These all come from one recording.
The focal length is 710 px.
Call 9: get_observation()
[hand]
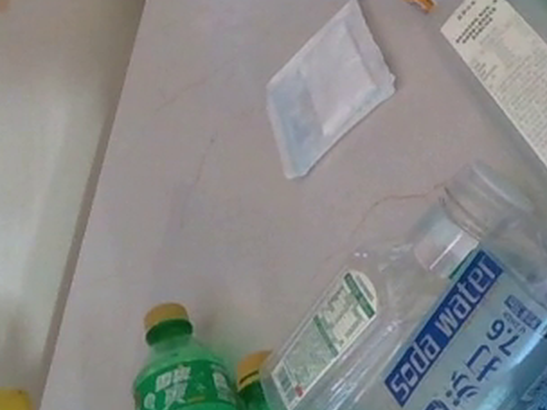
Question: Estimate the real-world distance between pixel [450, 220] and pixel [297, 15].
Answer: 28.4 cm

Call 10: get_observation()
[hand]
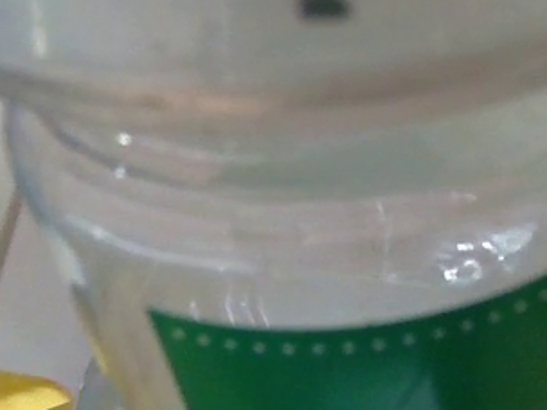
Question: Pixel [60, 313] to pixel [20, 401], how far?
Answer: 31.8 cm

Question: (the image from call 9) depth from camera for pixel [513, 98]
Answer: 29.2 cm

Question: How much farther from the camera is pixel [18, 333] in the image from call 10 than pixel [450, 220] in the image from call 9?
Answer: 26.5 cm

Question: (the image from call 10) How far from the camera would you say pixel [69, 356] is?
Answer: 51.8 cm

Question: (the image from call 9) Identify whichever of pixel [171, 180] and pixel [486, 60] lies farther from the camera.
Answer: pixel [171, 180]

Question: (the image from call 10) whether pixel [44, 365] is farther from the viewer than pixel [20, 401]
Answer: yes

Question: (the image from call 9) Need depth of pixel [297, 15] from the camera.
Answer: 54.7 cm

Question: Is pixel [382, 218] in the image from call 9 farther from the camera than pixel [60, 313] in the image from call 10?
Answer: no

